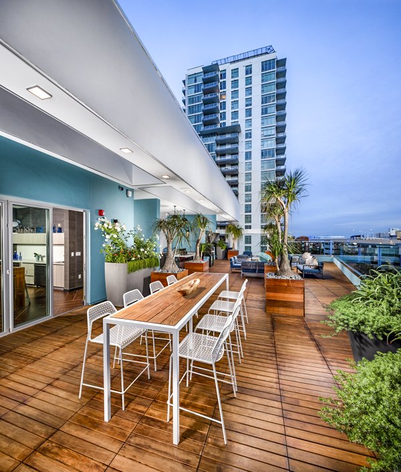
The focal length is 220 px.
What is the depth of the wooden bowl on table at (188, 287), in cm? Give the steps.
Edge pixels: (180, 294), (199, 279)
Real size ≈ 30.4 cm
Size in pixels = sqrt((199 - 180)^2 + (294 - 279)^2) = 24 px
Depth = focal length * real size / size in pixels = 220 * 30.4 / 24 = 278.7 cm
